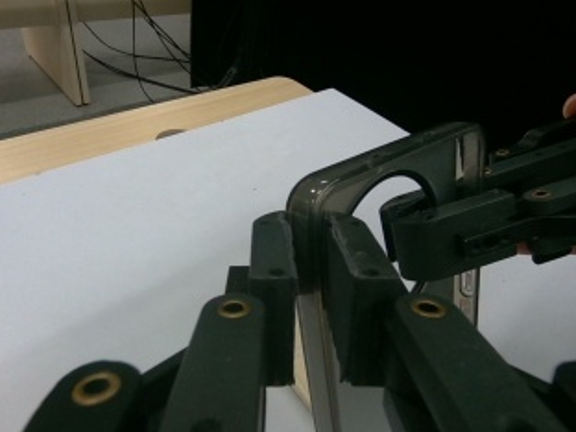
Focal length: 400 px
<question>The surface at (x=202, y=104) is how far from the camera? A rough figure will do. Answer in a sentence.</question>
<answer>It's 21 inches away.</answer>
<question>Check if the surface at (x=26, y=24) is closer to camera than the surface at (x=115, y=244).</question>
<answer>no</answer>
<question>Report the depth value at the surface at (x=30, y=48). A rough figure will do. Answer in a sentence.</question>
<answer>I'd say 71 inches.</answer>
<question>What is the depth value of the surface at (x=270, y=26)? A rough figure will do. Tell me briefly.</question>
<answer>Approximately 53 inches.</answer>
